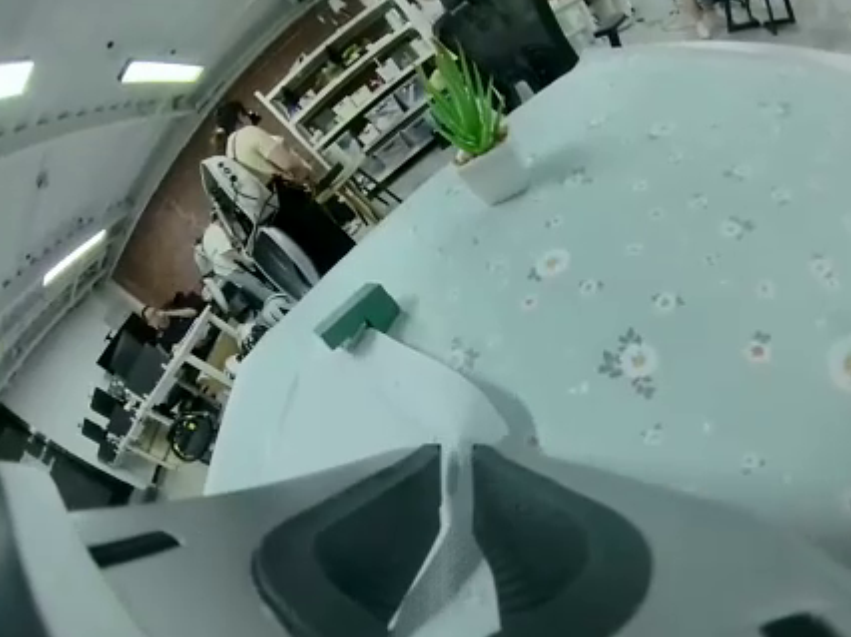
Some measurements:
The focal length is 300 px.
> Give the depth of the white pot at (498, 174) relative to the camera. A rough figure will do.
roughly 23 centimeters
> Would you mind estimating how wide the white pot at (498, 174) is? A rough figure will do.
roughly 5 centimeters
